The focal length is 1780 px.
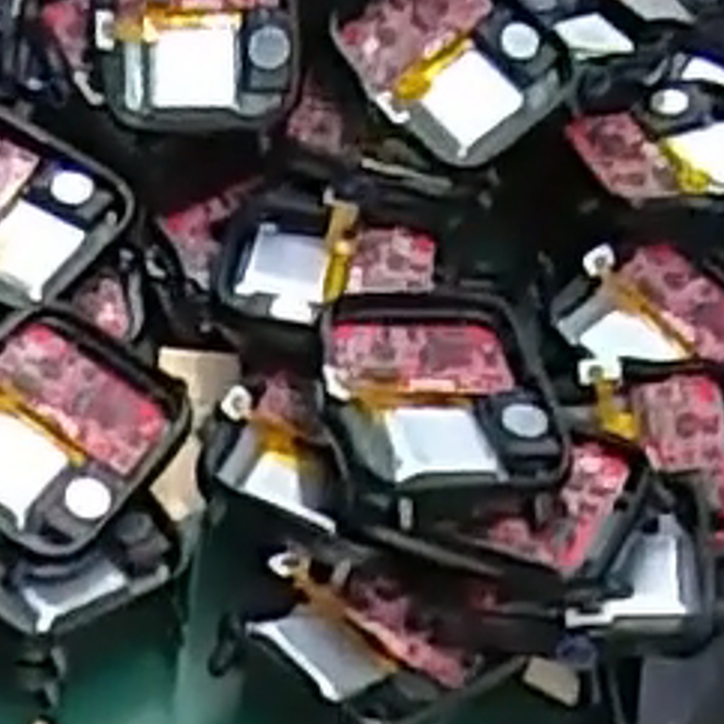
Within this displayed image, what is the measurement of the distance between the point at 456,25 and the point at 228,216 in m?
0.06

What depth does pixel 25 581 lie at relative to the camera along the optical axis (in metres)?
0.28

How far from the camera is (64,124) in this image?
0.33 metres

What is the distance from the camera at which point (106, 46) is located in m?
0.33

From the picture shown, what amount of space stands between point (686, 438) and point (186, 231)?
0.329 ft

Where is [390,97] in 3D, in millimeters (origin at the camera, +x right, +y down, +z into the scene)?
(5, -49, 332)

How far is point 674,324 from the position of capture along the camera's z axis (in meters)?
0.34

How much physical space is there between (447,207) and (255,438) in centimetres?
6.1

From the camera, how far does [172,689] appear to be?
0.974 feet

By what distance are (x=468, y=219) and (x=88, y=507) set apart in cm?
9.7

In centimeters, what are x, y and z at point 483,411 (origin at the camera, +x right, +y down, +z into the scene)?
(2.0, 0.8, 29.6)

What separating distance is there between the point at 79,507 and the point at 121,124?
0.08 metres

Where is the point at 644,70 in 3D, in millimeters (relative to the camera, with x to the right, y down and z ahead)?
(57, -59, 363)

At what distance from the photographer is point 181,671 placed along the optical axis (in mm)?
296

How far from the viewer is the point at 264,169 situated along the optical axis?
334 millimetres

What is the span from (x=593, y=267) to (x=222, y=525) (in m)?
0.09

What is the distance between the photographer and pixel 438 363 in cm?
30.1

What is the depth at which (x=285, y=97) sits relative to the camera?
330mm
